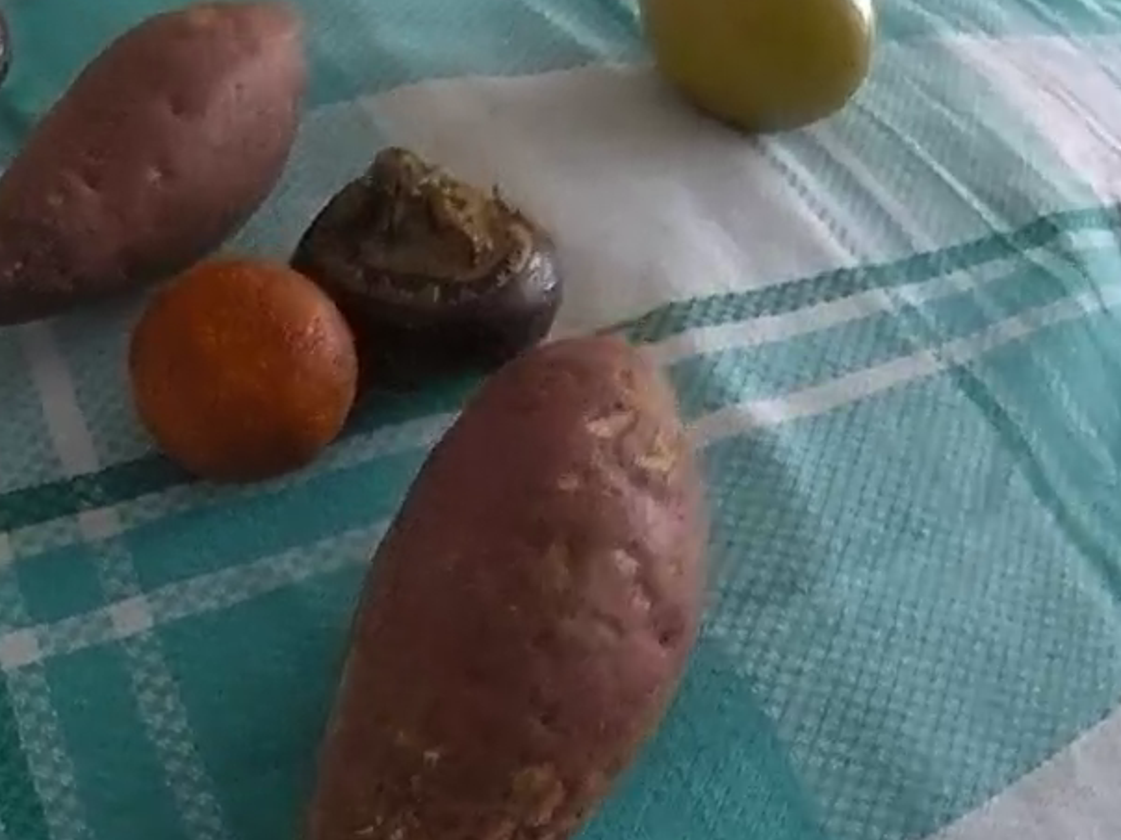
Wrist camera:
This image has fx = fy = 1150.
Looking at the green citrus and the orange tangerine, the one that is larger in real life is the green citrus.
The translation of the orange tangerine seen at (x=244, y=366) that puts it where the green citrus seen at (x=760, y=17) is, in camera coordinates, is 94 millimetres right, 85 millimetres up and 59 millimetres forward.
